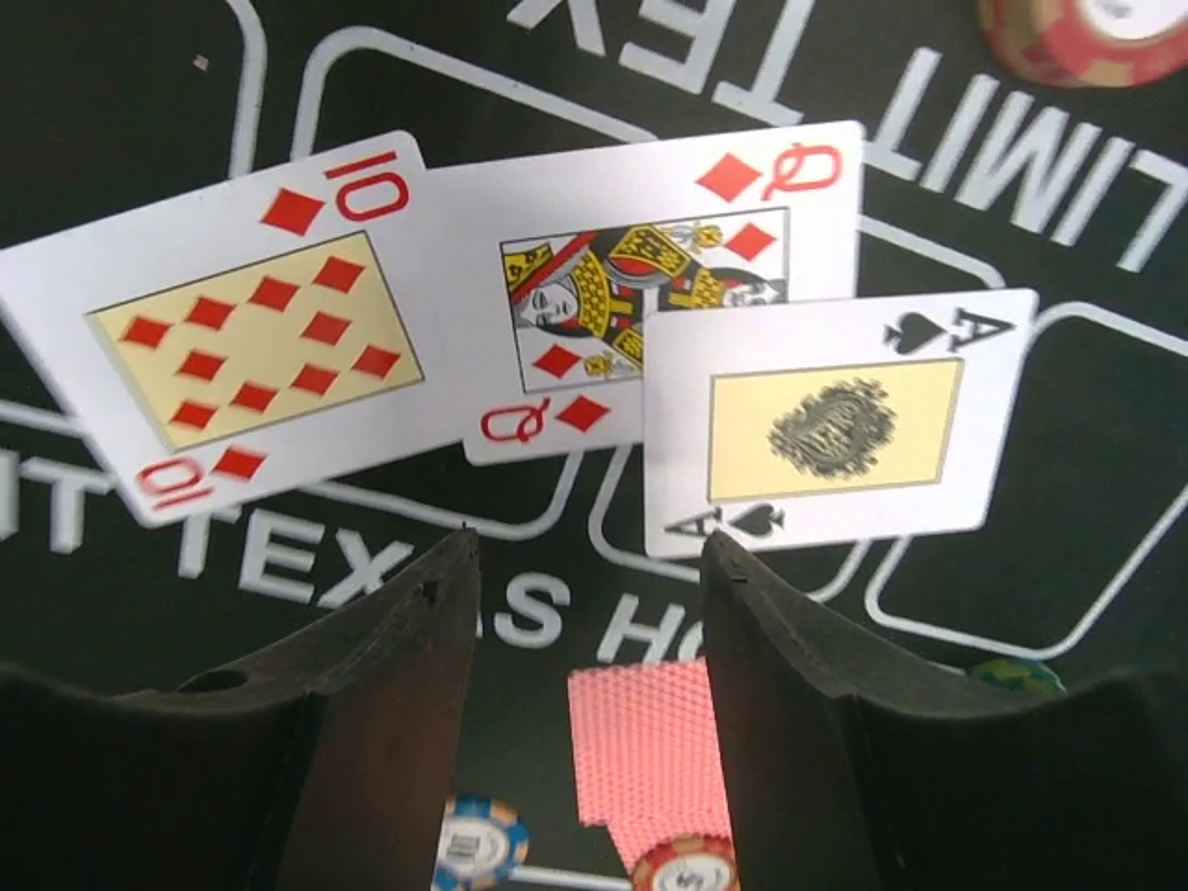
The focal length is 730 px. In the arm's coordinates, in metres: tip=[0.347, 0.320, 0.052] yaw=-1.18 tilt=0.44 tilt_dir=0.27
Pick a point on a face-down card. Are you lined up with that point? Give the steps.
Face-down card: at (641, 743)
Where the gripper would land: (582, 494)
Gap right in the image ≈ 0.017 m
Gap up in the image ≈ -0.085 m
Image right, in the arm's axes = (cos(yaw), sin(yaw)) = (cos(-1.18), sin(-1.18)) = (0.381, -0.925)
Image up, in the arm's axes = (-sin(yaw), cos(yaw)) = (0.925, 0.381)
Move = gap right × image right + gap up × image up = 0.017 × (0.381, -0.925) + (-0.085) × (0.925, 0.381) = (-0.072, -0.048) m
Goal = tip + move = (0.347, 0.320) + (-0.072, -0.048) = (0.275, 0.272) m
Length of the move = √((-0.072)² + (-0.048)²) = 0.087 m
Lined up (within 0.02 m)? 0.087 ≥ 0.02, so no
